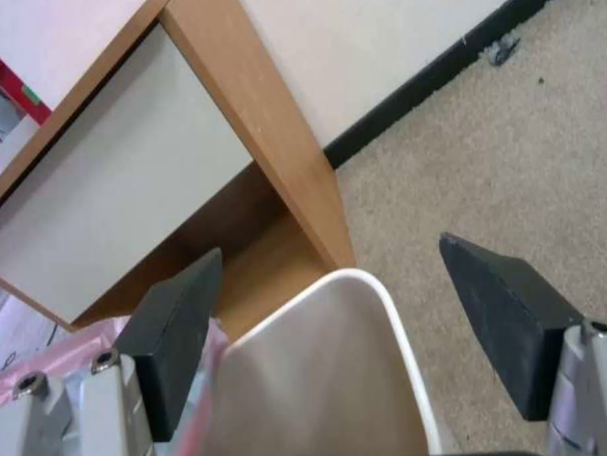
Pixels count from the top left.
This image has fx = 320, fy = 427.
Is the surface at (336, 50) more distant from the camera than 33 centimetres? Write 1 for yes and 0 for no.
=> 1
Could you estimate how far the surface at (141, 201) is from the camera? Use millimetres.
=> 429 millimetres
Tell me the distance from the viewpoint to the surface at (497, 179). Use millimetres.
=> 556 millimetres
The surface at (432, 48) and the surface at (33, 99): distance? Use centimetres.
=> 95.9 centimetres
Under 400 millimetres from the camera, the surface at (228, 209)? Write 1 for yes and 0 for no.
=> 0
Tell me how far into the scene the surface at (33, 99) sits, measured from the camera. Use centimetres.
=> 78.0 centimetres
